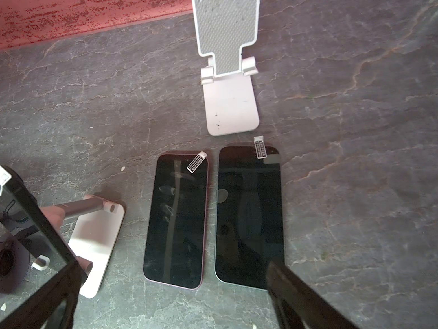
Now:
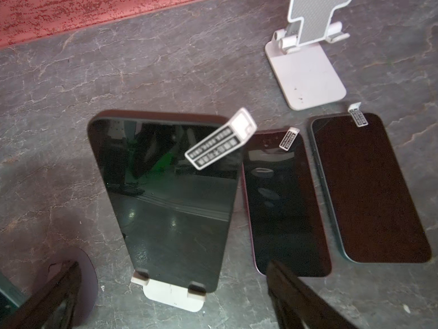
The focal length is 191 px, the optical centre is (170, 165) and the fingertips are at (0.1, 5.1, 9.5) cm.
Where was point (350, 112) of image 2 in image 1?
[255, 144]
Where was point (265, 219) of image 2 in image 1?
[160, 231]
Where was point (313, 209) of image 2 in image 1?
[200, 228]
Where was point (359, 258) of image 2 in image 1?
[227, 278]
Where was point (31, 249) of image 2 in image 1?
out of view
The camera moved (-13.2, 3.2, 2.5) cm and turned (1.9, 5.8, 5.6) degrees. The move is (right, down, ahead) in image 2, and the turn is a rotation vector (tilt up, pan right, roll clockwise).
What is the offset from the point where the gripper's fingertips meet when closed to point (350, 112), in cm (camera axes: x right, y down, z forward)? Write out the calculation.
In image 1: (255, 144)
Lens distortion: small
With the camera's turn undone = (255, 144) rotated by (-1.9, -5.8, -5.6) degrees = (231, 144)
Shift in x = 231 - 350 = -119 px
Pixels from centre = 231 - 170 = 61 px
Depth = (focal length * move right - pixels from centre * move ahead) / shift = (191 * (-13.2) - 61 * 2.5) / (-119) = (-2521.2 - 152.5) / (-119) = -2673.7 / (-119) = 22.5 cm
Right of the camera ~ 21.3 cm
Down from the camera ~ -5.7 cm
From the fingertips = (right, down, depth) - fingertips = (21.3, -5.7, 22.5) - (0.1, 5.1, 9.5) = (21.2, -10.8, 13.0) cm
Would the fingertips close on that exact spot? no
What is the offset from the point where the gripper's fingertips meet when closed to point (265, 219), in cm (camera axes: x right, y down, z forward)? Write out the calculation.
In image 1: (160, 231)
Lens distortion: small
With the camera's turn undone = (160, 231) rotated by (-1.9, -5.8, -5.6) degrees = (147, 240)
Shift in x = 147 - 265 = -118 px
Pixels from centre = 147 - 170 = -23 px
Depth = (focal length * move right - pixels from centre * move ahead) / shift = (191 * (-13.2) - (-23) * 2.5) / (-118) = (-2521.2 - (-57.5)) / (-118) = -2463.7 / (-118) = 20.9 cm
Right of the camera ~ 10.4 cm
Down from the camera ~ 5.6 cm
From the fingertips = (right, down, depth) - fingertips = (10.4, 5.6, 20.9) - (0.1, 5.1, 9.5) = (10.3, 0.5, 11.4) cm
Would the fingertips close on that exact spot? no
